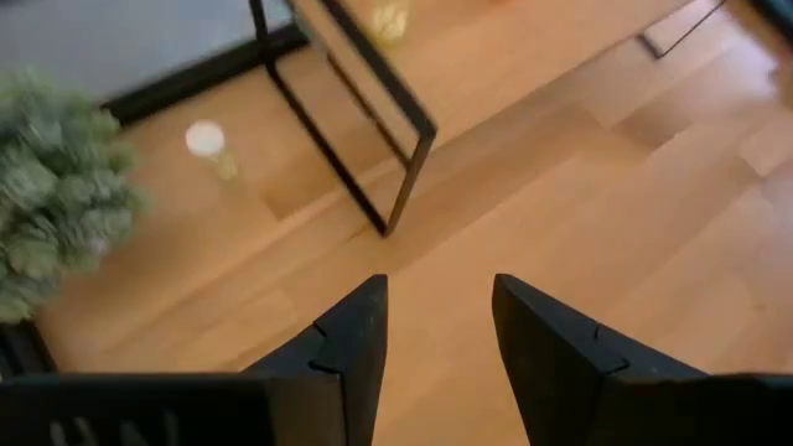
Q: Tell me the width of the white cap in the real world. Measure in m. Tell me briefly.
A: 0.028 meters
Q: Need depth of the yellowish bottle seen at (389, 26) from the camera. Measure in m. Tell me briefly.
A: Around 0.238 meters.
Q: Range to the white cap, in m? Tell me briefly.
A: Roughly 0.301 meters from the viewpoint.
Q: Quick check: how far is the white cap seen at (205, 138) from the yellowish bottle seen at (389, 26), in m? Tell me briefly.
A: Somewhere around 0.163 meters.
